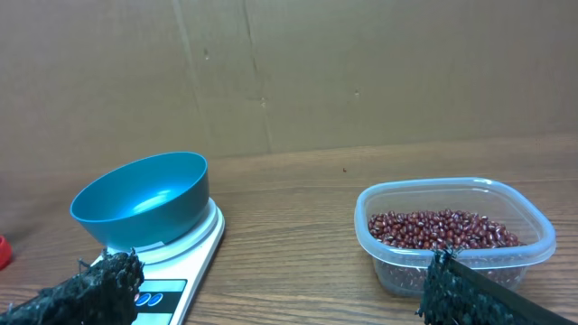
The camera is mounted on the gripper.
The left-right offset of the blue bowl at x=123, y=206 with respect to the end effector is 23.6 cm to the left.
Measured against the claw, the white scale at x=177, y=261 lies left.
The axial distance from the jaws to the blue bowl is 28.0 cm.
